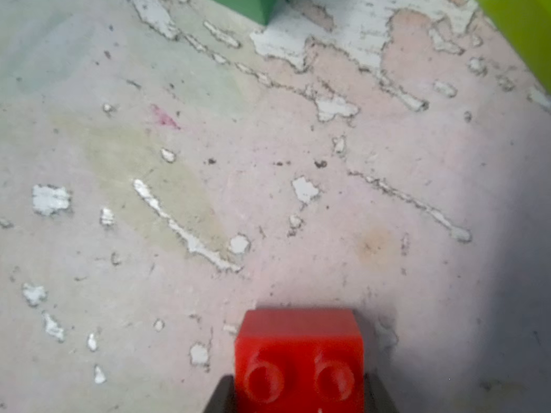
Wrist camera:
[request] nearer the camera? the surface at <333, 373> or the surface at <271, 289>
[reply] surface at <333, 373>
[request] I need the actual distance from the surface at <271, 289> to the surface at <395, 112>, not the on-screen one. Report lengths in m. A rough figure will do. Digits only.
[reply] 0.06
[request] Tell me if the surface at <25, 383> is nearer to the camera than 0.07 m.
[reply] no
[request] Tell me if the surface at <486, 253> is nearer to the camera than 0.07 m.
[reply] no
